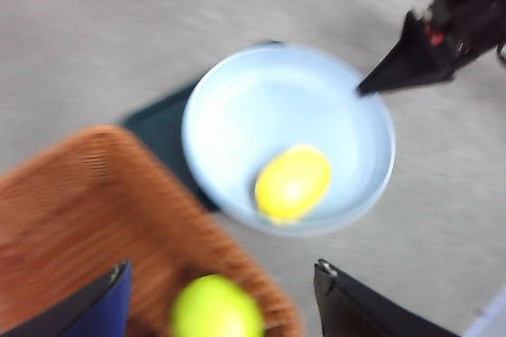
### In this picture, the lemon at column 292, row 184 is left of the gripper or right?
Right.

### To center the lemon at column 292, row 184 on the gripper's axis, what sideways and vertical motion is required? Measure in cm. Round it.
Right by 7 cm and down by 6 cm.

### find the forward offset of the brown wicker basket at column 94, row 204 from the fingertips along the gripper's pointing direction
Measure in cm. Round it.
30 cm.

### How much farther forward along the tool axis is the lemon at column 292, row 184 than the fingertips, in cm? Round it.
27 cm.

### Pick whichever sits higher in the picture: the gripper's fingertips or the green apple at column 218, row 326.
The gripper's fingertips.

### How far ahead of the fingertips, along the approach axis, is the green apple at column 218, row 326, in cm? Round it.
15 cm.

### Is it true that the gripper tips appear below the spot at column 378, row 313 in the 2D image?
No.

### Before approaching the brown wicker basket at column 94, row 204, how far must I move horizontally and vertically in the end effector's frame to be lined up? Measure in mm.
Left by 141 mm and down by 96 mm.

